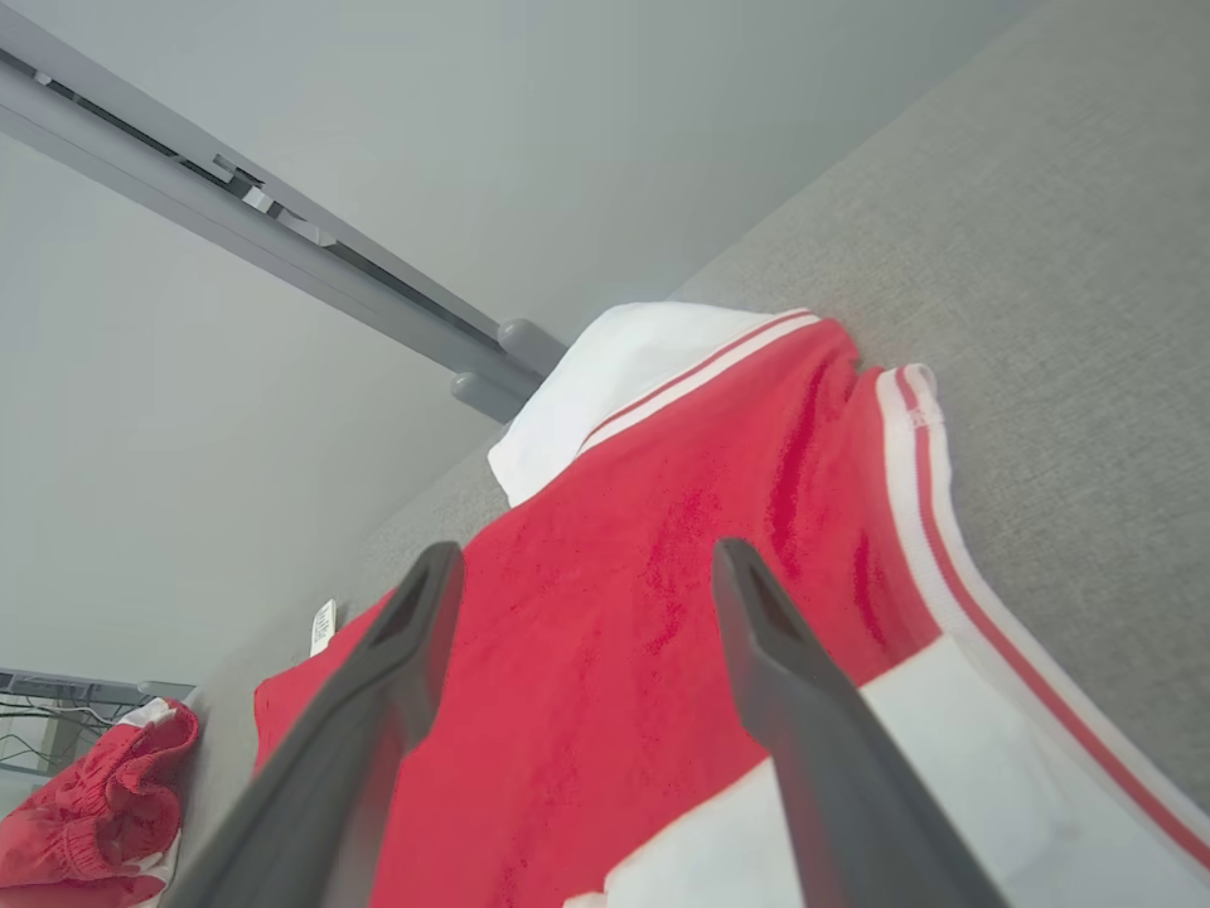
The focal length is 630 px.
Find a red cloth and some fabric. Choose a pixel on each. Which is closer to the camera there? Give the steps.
Red cloth: pixel (96, 821), depth ≈ 38.4 cm
Fabric: pixel (589, 758), depth ≈ 20.5 cm
Depths: 20.5 < 38.4
Closer: fabric
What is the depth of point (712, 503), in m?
0.212
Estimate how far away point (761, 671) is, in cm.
8.3
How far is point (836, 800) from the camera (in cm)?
6.6
